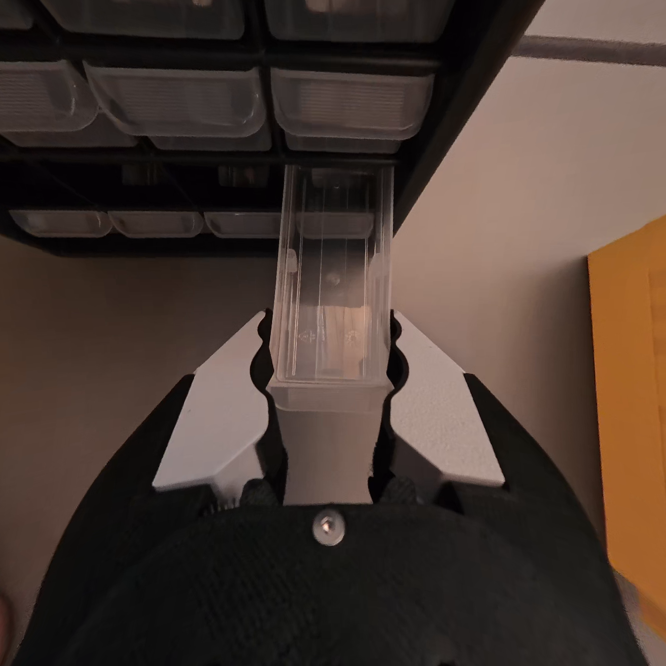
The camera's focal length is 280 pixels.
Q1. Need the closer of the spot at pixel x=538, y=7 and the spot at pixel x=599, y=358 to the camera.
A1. The spot at pixel x=538, y=7.

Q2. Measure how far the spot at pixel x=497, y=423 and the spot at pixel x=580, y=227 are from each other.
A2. 0.288 m.

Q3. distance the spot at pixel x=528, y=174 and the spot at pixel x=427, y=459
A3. 0.308 m.

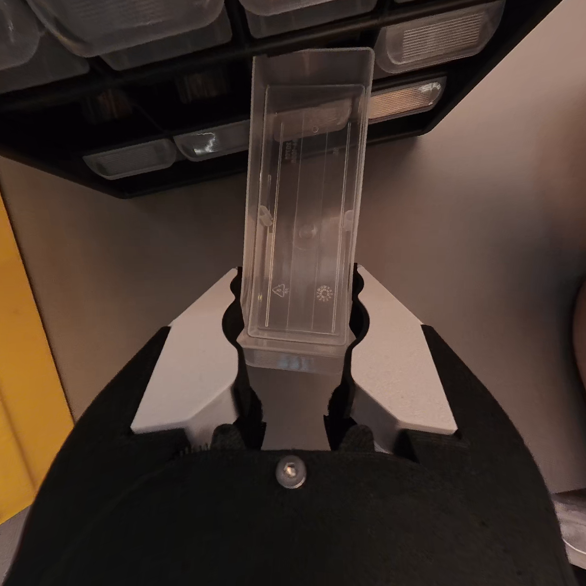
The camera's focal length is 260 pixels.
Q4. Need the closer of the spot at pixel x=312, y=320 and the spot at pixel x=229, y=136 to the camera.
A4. The spot at pixel x=312, y=320.

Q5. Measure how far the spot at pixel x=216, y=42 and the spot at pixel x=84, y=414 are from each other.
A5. 0.142 m.

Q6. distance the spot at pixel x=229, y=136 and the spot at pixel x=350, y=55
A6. 0.086 m.

